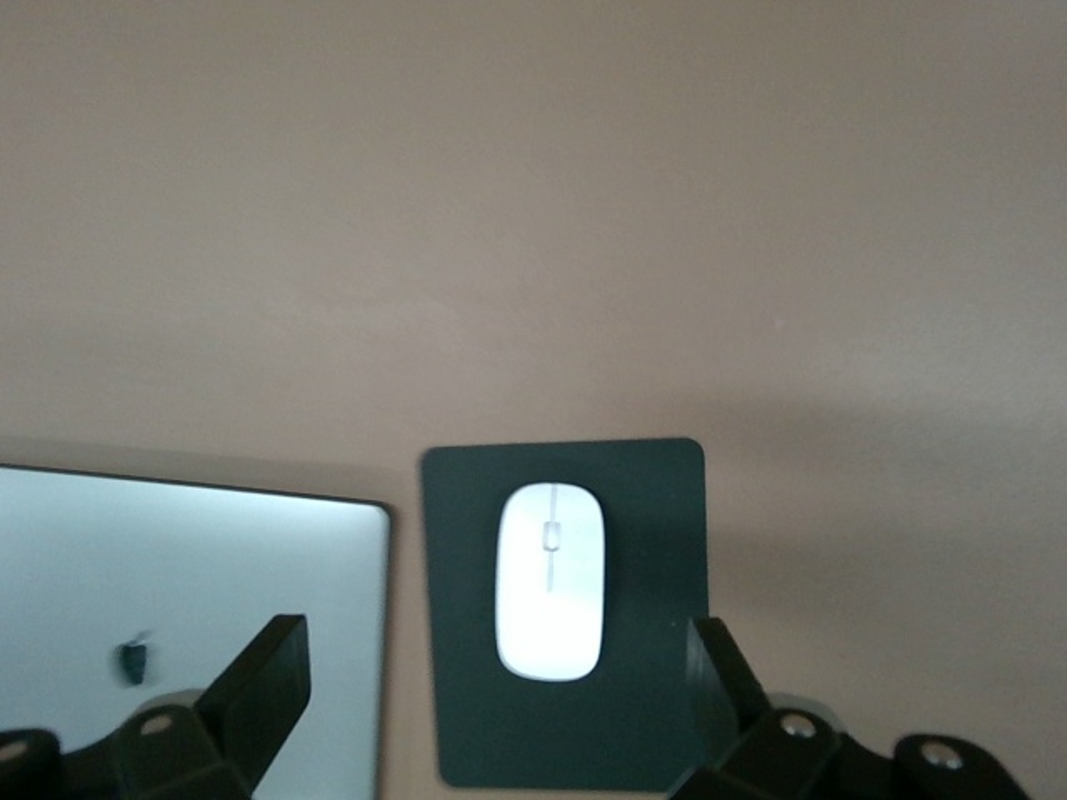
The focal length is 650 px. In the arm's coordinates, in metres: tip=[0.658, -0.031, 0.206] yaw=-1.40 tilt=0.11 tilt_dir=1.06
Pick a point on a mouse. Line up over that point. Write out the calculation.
Mouse: pixel (551, 540)
Spot straight below the gripper: (550, 515)
Offset right in the image ≈ 0.000 m
Offset up in the image ≈ -0.014 m
Image right, in the arm's axes = (cos(yaw), sin(yaw)) = (cos(-1.40), sin(-1.40)) = (0.170, -0.985)
Image up, in the arm's axes = (-sin(yaw), cos(yaw)) = (0.985, 0.170)
Move = offset right · image right + offset up · image up = 0.000 · (0.170, -0.985) + (-0.014) · (0.985, 0.170) = (-0.014, -0.002) m
Target = tip + move = (0.658, -0.031) + (-0.014, -0.002) = (0.644, -0.033) m
Distance to move = √((-0.014)² + (-0.002)²) = 0.014 m
Already lined up (within 0.02 m)? 0.014 < 0.02, so yes
